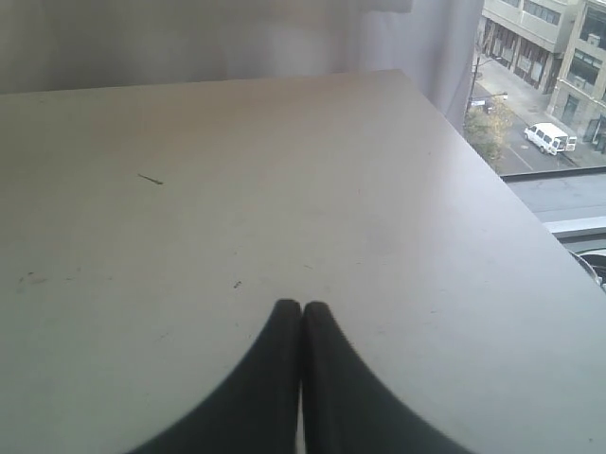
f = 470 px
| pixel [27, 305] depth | 332 mm |
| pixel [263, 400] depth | 72 mm |
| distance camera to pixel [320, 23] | 651 mm |
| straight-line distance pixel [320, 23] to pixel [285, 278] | 436 mm |
